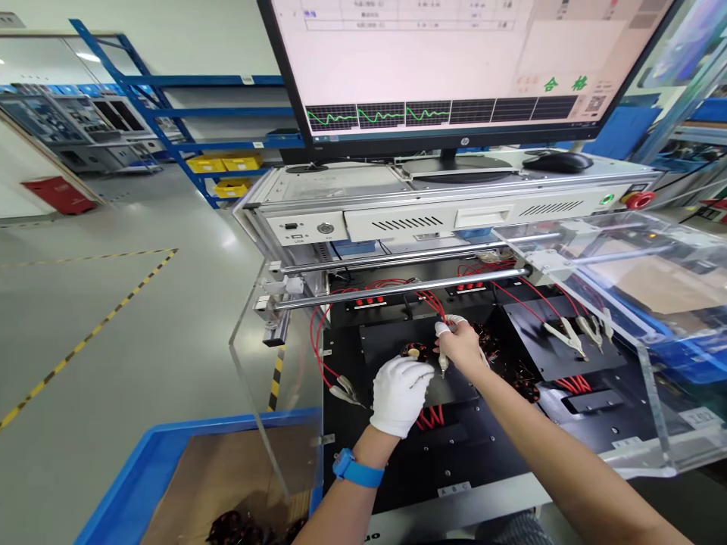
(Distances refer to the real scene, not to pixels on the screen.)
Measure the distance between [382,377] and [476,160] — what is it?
541mm

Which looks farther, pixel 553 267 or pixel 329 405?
pixel 329 405

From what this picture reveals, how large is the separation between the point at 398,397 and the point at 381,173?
19.24 inches

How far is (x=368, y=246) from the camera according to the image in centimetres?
95.9

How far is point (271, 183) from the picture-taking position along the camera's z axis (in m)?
0.44

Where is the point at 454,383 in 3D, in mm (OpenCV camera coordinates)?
(163, 263, 399)

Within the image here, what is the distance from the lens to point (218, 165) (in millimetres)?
3162

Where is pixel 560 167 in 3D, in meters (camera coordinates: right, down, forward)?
(0.341, -0.244, 0.377)

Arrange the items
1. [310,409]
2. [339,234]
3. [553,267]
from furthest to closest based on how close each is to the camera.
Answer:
[310,409] > [339,234] > [553,267]

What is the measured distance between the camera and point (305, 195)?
36.2 cm

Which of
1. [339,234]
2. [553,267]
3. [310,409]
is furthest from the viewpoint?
[310,409]

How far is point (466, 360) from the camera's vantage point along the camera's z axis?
30.8cm

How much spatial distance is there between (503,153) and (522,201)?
0.27 meters

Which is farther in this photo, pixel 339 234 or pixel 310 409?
pixel 310 409

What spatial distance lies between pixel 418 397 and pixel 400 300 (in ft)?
1.18

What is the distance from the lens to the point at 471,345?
32.3 centimetres

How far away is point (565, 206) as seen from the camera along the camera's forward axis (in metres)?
0.36

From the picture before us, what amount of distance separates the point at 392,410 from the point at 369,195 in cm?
39.8

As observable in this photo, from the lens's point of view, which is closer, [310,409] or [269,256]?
[269,256]

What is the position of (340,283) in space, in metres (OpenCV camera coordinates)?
(-0.070, 0.048, 0.785)

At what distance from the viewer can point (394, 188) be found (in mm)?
364

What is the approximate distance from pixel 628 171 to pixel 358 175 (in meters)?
0.47

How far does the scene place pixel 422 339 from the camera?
1.453ft
